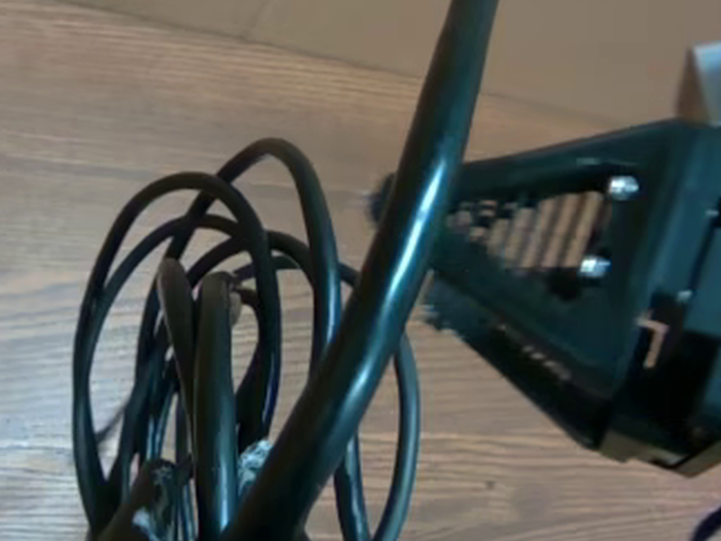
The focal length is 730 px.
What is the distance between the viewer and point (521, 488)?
2.124 feet

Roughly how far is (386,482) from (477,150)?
38.2 cm

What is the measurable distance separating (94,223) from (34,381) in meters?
0.13

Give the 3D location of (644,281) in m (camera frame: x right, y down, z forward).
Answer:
(0.061, 0.002, 0.174)

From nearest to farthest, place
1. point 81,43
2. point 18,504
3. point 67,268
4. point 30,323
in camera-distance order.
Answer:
point 18,504 < point 30,323 < point 67,268 < point 81,43

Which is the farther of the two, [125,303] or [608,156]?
[125,303]

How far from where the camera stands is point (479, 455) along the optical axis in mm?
637

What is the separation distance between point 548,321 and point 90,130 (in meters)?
0.47

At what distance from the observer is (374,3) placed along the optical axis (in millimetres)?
682

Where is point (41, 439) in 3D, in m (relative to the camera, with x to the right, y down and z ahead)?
(-0.206, 0.110, 0.443)

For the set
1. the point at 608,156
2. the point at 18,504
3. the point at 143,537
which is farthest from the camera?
the point at 18,504

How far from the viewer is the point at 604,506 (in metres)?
0.69

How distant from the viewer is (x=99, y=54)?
23.15 inches

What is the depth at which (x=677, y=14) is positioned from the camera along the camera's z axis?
31.27 inches

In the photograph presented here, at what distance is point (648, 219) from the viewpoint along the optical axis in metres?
0.18

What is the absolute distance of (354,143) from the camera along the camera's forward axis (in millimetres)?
709

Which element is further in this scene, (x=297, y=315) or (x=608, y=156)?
(x=297, y=315)

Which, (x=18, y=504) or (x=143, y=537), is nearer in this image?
(x=143, y=537)

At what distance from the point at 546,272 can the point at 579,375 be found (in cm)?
2.9

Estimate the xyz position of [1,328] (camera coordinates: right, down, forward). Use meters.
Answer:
(-0.242, 0.040, 0.455)

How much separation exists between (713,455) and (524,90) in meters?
0.72

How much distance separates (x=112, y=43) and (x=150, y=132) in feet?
0.31

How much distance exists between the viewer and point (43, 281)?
0.48 m
